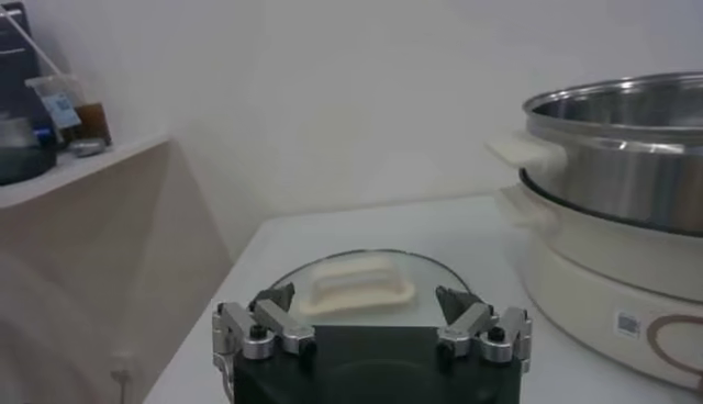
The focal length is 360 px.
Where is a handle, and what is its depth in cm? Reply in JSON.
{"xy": [525, 152], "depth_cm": 31.7}
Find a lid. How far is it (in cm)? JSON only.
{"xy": [363, 287], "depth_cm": 42.2}
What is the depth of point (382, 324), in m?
0.429
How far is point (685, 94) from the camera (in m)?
0.407
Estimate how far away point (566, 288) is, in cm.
34.9
